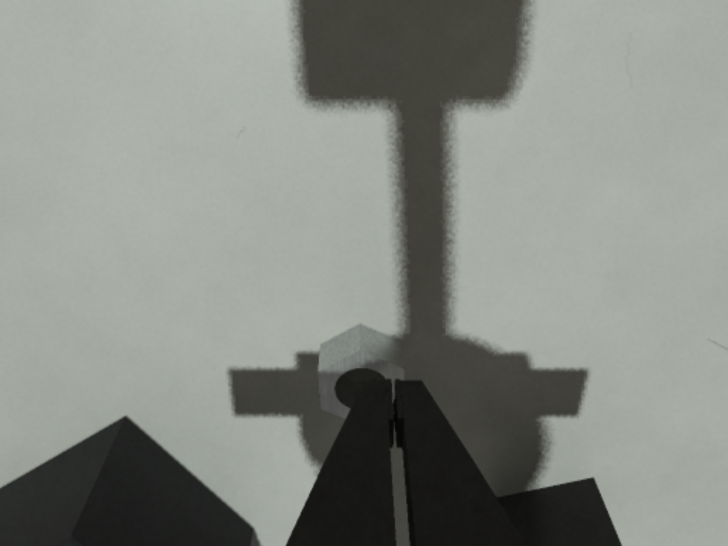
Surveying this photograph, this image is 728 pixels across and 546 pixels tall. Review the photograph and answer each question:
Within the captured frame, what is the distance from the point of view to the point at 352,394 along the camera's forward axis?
0.202m

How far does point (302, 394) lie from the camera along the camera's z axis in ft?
0.692

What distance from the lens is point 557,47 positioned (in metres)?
0.155

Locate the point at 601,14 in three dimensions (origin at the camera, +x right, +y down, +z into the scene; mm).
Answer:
(57, -62, 151)

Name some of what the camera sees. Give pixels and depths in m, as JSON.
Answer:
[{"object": "block", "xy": [567, 529], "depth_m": 0.218}, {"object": "box", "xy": [91, 525], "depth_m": 0.181}, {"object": "nut", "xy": [352, 354], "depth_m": 0.186}]

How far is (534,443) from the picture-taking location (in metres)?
0.223

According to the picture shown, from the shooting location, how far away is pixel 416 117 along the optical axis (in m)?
0.164

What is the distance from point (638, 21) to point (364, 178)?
0.078m

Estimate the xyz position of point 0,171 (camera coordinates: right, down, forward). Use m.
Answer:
(-0.098, -0.028, 0.170)

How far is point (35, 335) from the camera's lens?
0.198m

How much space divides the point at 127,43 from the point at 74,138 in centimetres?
3.1

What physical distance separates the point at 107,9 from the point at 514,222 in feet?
0.389

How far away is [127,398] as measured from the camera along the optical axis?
211 millimetres

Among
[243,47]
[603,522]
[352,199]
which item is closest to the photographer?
[243,47]

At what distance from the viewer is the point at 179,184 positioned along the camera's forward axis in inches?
6.79

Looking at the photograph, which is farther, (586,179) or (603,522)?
(603,522)

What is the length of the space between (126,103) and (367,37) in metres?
0.064

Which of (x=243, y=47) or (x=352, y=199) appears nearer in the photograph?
(x=243, y=47)
